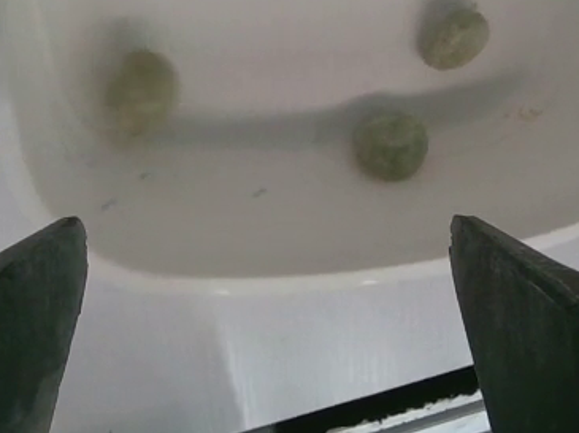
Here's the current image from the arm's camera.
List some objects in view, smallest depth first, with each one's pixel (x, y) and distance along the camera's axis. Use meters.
- green round fruit: [141, 95]; 0.261 m
- green round fruit: [457, 38]; 0.278 m
- green round fruit: [392, 146]; 0.283 m

